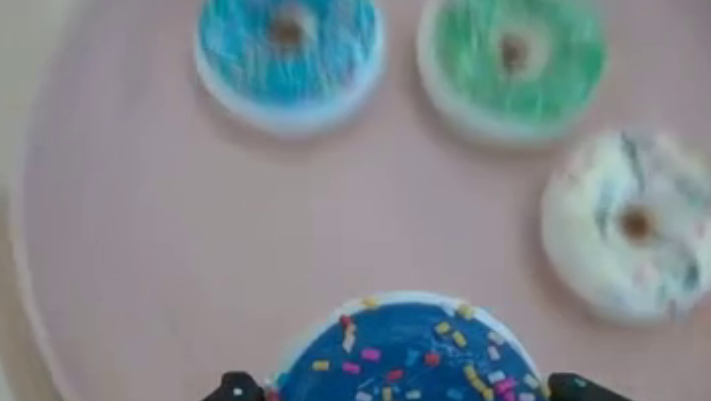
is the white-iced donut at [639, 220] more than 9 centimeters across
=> No
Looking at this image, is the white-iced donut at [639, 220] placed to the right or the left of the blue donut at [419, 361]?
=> Right
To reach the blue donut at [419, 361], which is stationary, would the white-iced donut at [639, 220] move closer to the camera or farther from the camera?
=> Closer
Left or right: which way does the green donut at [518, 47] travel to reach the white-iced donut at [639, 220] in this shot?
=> Right
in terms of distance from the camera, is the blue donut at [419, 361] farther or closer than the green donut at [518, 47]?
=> Closer
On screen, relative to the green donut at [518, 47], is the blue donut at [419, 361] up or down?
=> Down
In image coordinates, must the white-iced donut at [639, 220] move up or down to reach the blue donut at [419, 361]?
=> Down
